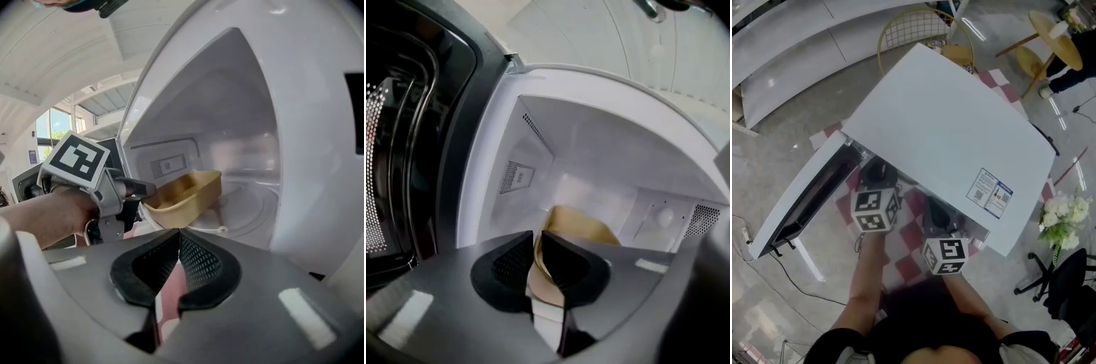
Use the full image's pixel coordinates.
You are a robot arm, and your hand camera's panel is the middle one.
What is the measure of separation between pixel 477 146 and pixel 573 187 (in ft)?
0.991

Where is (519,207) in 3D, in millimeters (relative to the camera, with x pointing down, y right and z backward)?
(57, -63, -234)

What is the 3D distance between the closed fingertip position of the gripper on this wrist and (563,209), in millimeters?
99

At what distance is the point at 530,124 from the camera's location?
0.343ft

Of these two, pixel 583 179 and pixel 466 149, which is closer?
pixel 466 149

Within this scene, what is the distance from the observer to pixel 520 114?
8.1 centimetres

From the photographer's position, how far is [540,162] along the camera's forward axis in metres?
0.267

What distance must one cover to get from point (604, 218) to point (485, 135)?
1.224 ft

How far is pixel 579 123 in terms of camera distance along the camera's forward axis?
8.9cm

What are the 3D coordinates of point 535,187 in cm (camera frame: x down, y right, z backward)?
(1.7, -3.5, -29.9)

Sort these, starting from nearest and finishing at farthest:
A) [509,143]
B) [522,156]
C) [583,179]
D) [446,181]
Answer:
1. [446,181]
2. [509,143]
3. [522,156]
4. [583,179]

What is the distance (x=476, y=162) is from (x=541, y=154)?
0.580 feet

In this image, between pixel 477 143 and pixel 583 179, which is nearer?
pixel 477 143

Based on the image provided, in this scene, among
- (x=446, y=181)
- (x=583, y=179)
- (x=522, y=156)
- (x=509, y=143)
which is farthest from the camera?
(x=583, y=179)

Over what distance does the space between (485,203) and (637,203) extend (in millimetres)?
371

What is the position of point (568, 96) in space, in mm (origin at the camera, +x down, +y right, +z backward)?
(-59, 15, -62)

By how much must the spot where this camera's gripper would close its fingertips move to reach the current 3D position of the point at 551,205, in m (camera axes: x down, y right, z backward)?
(0.024, 0.014, -0.236)

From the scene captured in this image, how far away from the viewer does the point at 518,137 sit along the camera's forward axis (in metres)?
0.097

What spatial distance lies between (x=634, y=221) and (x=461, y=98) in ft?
1.352

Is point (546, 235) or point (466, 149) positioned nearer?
point (466, 149)

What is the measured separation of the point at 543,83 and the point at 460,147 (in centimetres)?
7.6

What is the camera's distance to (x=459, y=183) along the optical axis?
64 millimetres

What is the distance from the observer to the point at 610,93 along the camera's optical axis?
2.20 inches

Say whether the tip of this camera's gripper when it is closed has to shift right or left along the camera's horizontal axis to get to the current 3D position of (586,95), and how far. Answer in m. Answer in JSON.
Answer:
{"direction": "right", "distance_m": 0.028}

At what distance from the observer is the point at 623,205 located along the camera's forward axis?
0.298m

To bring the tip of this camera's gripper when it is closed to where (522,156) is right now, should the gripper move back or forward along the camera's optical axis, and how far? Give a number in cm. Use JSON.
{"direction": "forward", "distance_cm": 6.1}

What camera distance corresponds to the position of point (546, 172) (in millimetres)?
309
